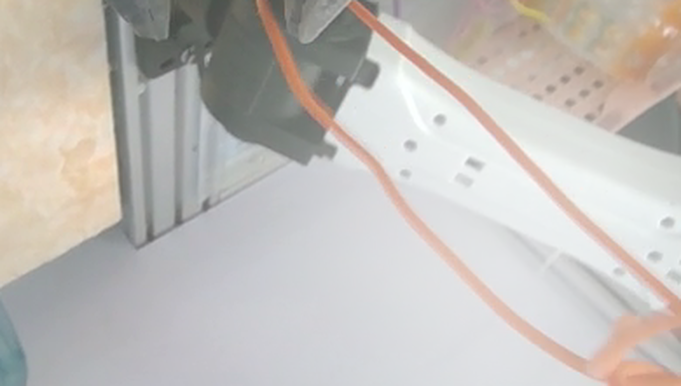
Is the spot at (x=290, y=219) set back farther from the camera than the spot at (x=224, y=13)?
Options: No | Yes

Yes

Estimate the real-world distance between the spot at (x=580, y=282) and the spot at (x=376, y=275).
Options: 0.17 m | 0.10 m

0.17 m

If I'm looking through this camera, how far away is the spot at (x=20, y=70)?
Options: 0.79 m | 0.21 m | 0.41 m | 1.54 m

0.41 m

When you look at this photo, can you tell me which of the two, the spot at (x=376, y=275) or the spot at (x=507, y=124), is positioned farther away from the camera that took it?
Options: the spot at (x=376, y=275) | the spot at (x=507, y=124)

the spot at (x=376, y=275)

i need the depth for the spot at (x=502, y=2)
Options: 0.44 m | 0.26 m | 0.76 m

0.76 m

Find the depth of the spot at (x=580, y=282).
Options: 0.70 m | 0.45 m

0.70 m

